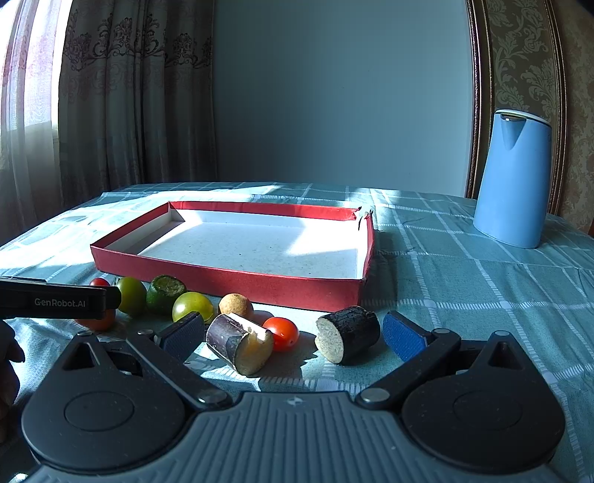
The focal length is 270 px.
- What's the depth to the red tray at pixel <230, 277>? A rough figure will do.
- It's 9 inches away.
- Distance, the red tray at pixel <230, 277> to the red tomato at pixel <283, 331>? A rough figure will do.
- ~3 inches
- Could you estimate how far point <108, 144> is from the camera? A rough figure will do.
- I'd estimate 33 inches.
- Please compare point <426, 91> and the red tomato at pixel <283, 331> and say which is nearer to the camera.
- The red tomato at pixel <283, 331> is closer.
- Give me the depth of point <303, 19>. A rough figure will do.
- 38 inches.
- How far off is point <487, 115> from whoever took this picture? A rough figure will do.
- Maybe 28 inches.
